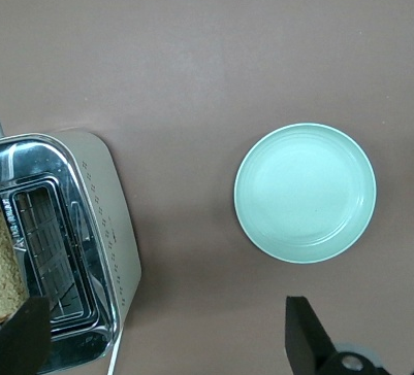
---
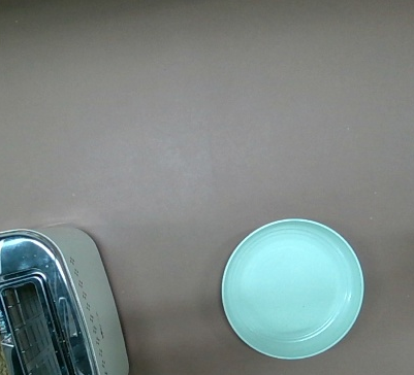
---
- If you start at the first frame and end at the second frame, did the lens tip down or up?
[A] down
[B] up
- [B]
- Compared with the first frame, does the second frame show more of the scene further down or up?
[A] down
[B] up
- [B]
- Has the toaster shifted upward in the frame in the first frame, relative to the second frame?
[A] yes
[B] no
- [A]
